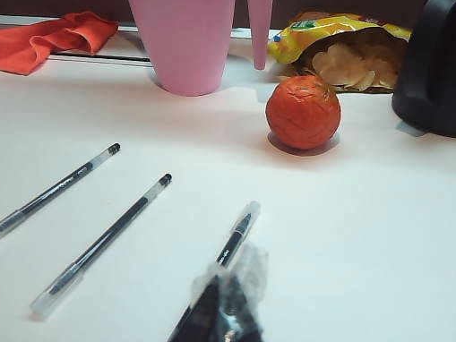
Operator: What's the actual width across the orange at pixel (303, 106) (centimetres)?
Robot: 7.1
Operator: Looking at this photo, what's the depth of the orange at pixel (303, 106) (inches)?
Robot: 14.8
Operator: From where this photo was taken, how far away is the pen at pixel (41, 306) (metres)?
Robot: 0.260
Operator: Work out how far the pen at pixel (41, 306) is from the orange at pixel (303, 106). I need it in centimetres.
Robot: 25.1
